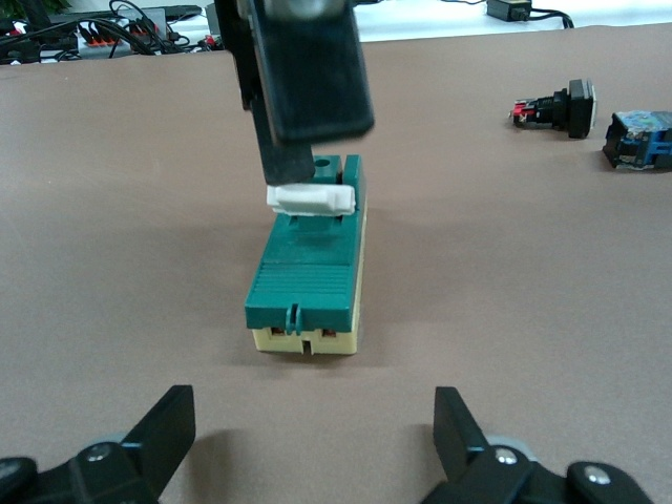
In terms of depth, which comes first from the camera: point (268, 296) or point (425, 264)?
Point (268, 296).

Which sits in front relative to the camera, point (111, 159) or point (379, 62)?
Point (111, 159).

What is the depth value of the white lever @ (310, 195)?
About 0.18 m.

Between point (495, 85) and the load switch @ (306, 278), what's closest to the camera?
The load switch @ (306, 278).

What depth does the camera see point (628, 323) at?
About 0.18 m.

